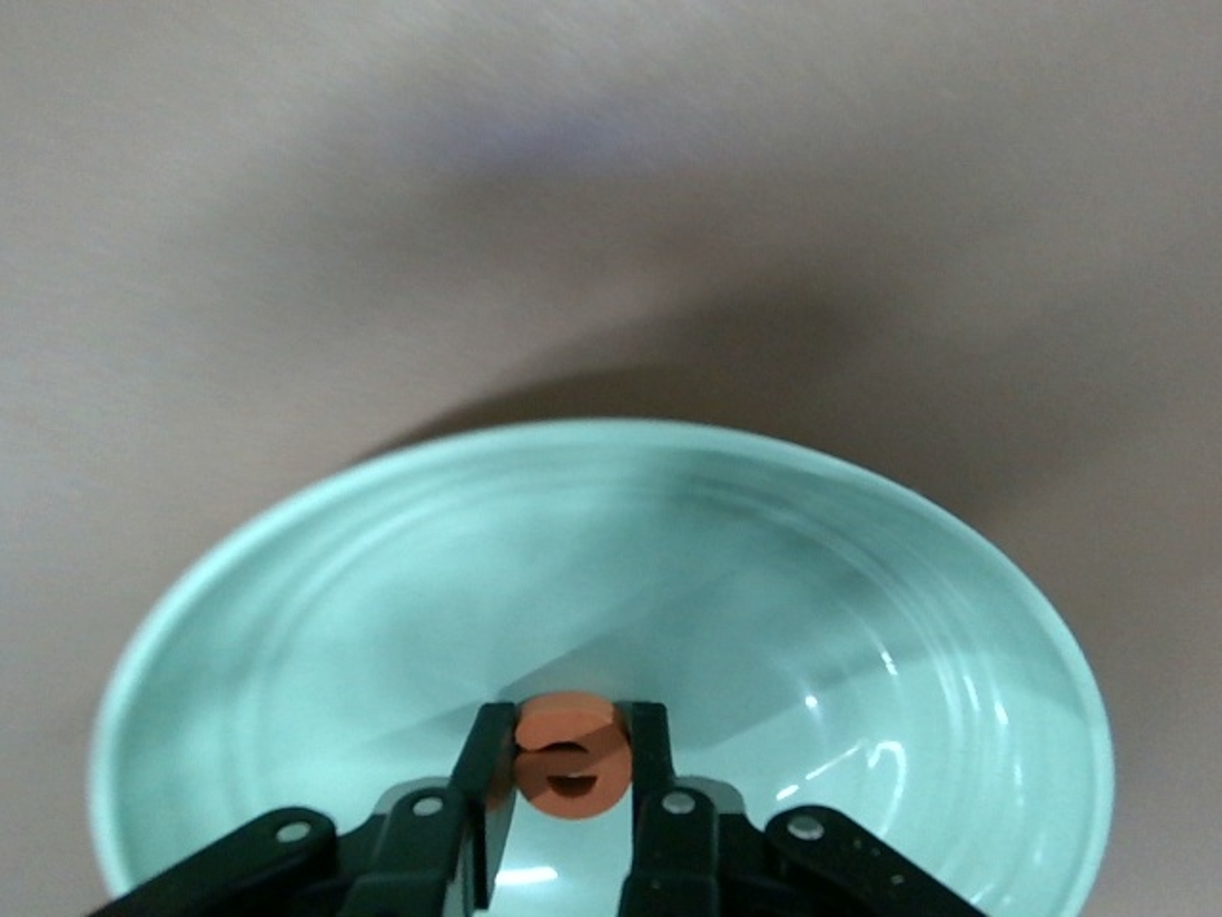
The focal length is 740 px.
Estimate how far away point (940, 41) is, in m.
0.112
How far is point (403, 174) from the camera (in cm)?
11.9
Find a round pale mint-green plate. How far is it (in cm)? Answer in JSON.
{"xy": [846, 654], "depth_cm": 15.1}
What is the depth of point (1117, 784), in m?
0.175
